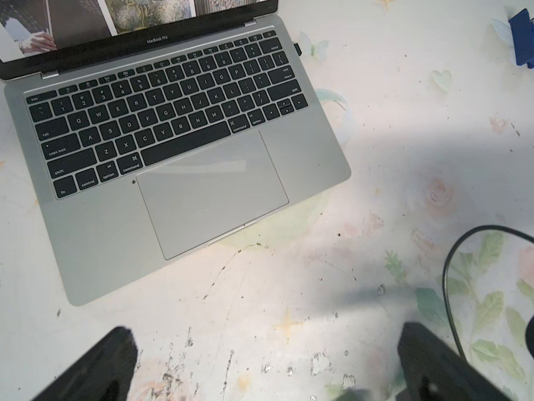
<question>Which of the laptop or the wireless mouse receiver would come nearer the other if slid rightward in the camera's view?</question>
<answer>the laptop</answer>
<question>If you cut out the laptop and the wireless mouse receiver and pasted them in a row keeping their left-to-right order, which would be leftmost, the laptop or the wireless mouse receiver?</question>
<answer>the laptop</answer>
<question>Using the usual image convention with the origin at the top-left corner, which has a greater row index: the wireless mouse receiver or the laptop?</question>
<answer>the laptop</answer>
